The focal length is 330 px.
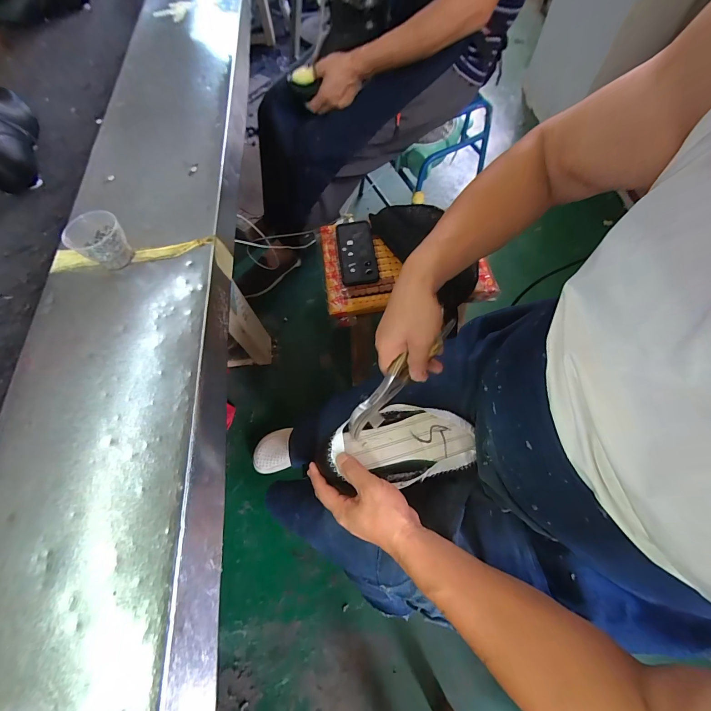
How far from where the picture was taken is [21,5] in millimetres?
778

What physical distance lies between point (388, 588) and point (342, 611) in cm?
54.6

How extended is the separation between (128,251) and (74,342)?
13.4 centimetres

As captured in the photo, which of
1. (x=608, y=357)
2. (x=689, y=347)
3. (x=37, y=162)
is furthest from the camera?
(x=37, y=162)

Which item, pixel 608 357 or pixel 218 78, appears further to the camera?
pixel 218 78

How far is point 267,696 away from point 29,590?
794 millimetres

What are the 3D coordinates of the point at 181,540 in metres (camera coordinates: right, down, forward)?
(-0.164, 0.174, 0.308)

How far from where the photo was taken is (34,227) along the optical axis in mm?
526

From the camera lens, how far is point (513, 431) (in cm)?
35.7

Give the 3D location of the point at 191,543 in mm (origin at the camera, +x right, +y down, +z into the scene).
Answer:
(-158, 181, 313)

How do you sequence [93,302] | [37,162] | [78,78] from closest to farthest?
[93,302] < [37,162] < [78,78]

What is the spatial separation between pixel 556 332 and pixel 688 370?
0.109 m

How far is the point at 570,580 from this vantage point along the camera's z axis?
347 millimetres

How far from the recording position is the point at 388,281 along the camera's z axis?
0.698m

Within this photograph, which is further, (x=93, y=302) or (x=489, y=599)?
(x=93, y=302)

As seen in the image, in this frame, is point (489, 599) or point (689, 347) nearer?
point (689, 347)

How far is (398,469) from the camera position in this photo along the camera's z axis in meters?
0.414

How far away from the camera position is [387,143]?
2.825 feet

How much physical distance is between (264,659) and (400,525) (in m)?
0.808

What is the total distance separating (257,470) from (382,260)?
70.1 cm

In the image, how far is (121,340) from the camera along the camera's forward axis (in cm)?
39.0

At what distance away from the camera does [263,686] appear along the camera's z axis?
800mm

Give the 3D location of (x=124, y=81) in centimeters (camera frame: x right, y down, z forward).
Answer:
(-41.9, -49.7, 59.2)
